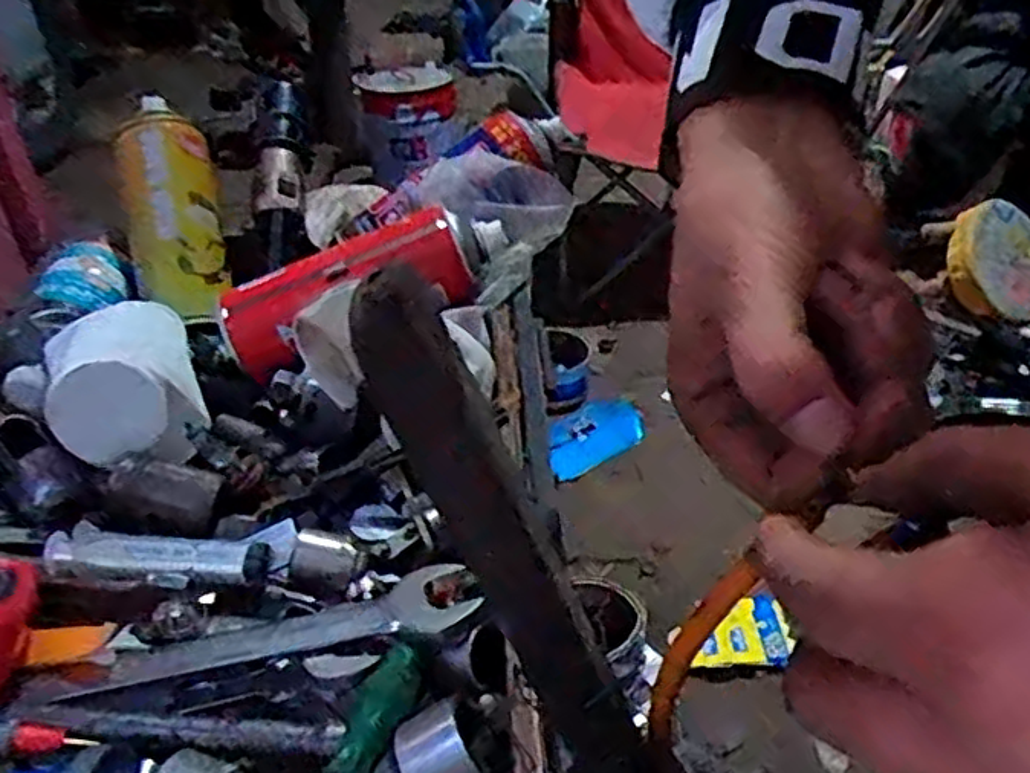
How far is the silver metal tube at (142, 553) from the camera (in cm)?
42.9
